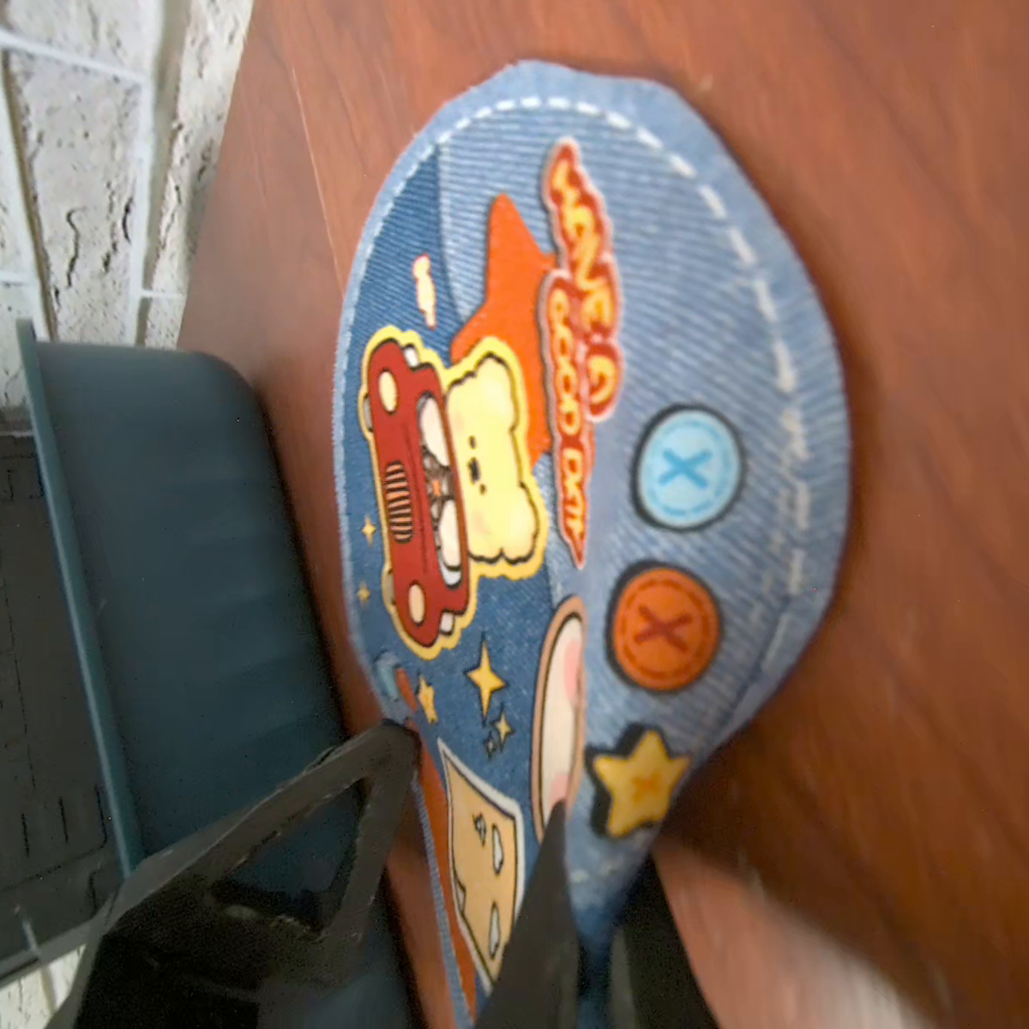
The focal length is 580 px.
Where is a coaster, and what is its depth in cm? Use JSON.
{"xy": [593, 416], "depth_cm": 8.0}
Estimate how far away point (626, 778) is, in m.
0.067
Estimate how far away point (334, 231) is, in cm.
15.6
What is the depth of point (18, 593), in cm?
41.4
